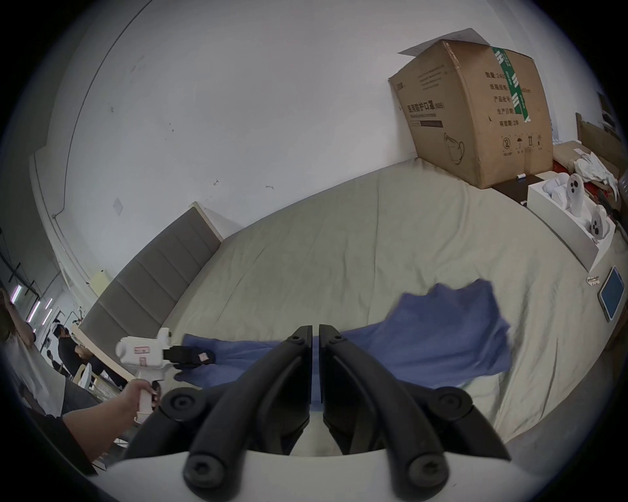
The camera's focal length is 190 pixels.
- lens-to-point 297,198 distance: 45.1 inches
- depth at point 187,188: 44.8 inches
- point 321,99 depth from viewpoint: 31.0 inches
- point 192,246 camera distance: 41.9 inches
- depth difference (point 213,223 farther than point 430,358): 43.4 inches
